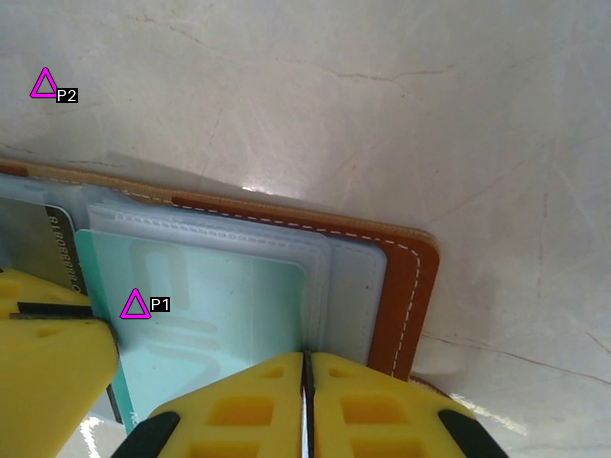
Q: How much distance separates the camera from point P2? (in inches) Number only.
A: 3.3
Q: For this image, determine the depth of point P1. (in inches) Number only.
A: 3.6
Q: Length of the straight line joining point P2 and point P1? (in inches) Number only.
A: 2.2
